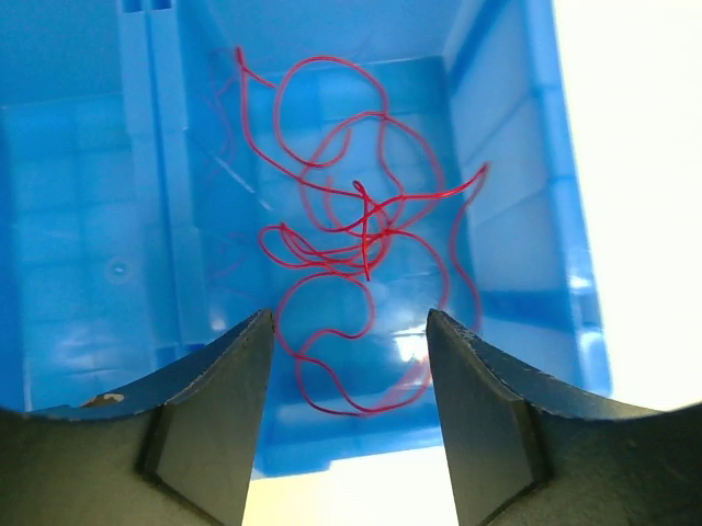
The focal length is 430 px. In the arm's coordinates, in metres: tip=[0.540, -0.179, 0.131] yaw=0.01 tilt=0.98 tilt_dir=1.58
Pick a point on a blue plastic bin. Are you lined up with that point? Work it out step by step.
Blue plastic bin: at (129, 214)
Going straight down, the gripper lands at: (350, 315)
Error right in the image ≈ -0.134 m
Error up in the image ≈ 0.061 m
Image right, in the arm's axes = (cos(yaw), sin(yaw)) = (cos(0.01), sin(0.01)) = (1.000, 0.010)
Image up, in the arm's axes = (-sin(yaw), cos(yaw)) = (-0.010, 1.000)
Move = error right × image right + error up × image up = -0.134 × (1.000, 0.010) + 0.061 × (-0.010, 1.000) = (-0.135, 0.060) m
Target = tip + move = (0.540, -0.179) + (-0.135, 0.060) = (0.405, -0.119) m
Distance to move = √((-0.135)² + 0.060²) = 0.148 m
Lined up (within 0.02 m)? 0.148 ≥ 0.02, so no
